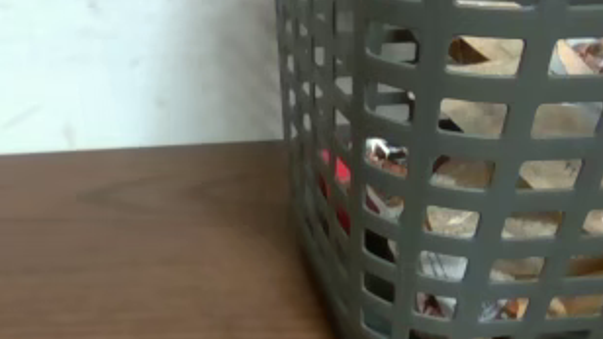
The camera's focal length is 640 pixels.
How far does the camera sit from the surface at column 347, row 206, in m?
0.29 m
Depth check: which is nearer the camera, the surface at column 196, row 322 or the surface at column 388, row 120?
the surface at column 388, row 120
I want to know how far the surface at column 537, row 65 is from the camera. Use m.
0.22 m
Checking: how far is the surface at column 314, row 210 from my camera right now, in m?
0.36 m
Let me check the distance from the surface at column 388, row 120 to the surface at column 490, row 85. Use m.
0.04 m
